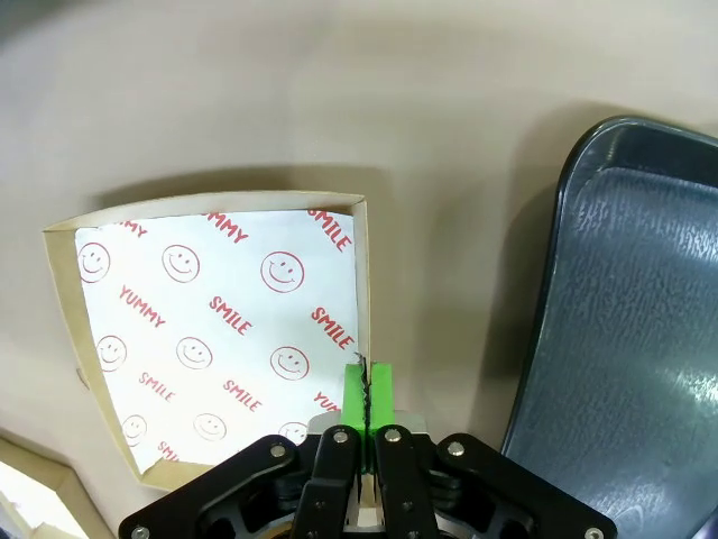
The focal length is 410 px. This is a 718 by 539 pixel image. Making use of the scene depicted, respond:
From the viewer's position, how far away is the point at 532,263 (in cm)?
15.2

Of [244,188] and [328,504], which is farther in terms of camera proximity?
[244,188]

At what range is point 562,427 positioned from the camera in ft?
0.583

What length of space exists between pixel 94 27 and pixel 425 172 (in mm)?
149

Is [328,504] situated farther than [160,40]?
No

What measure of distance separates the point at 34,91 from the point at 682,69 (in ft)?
0.923

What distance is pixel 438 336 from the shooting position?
0.542ft

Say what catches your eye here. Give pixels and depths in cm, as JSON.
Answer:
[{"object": "empty box", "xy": [213, 326], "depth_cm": 15.4}]

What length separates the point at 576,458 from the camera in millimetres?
186

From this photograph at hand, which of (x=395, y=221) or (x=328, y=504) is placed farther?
(x=395, y=221)

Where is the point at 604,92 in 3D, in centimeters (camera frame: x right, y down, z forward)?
(9.0, -7.0, 12.3)

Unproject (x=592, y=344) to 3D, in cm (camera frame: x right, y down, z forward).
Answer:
(10.2, 2.9, 16.0)

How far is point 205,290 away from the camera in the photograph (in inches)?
5.85

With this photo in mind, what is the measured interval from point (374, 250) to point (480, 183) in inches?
1.84

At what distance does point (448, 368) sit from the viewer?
0.171m

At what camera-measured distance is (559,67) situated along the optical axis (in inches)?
4.79

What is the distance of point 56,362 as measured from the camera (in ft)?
0.595

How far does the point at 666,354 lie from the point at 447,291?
123 millimetres
